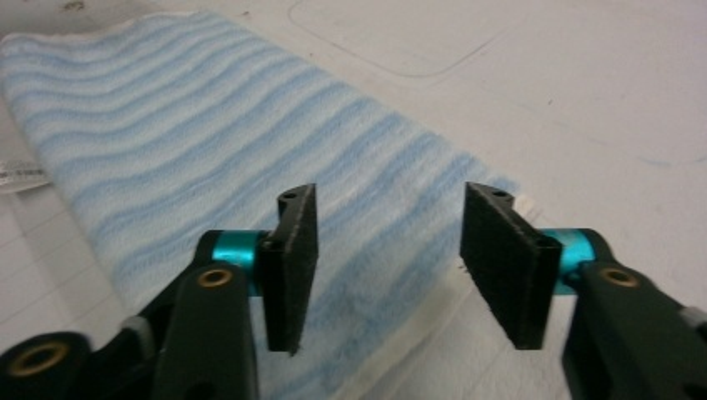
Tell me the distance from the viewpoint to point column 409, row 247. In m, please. 0.15 meters from the camera.
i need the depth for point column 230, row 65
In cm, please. Its depth is about 22 centimeters.
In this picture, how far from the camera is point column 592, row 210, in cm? Approximately 15 centimeters.
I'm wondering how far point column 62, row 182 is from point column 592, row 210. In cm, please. Estimated: 24 centimeters.
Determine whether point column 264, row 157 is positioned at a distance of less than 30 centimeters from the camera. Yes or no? Yes.
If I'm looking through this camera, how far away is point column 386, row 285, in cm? It's about 14 centimeters away.
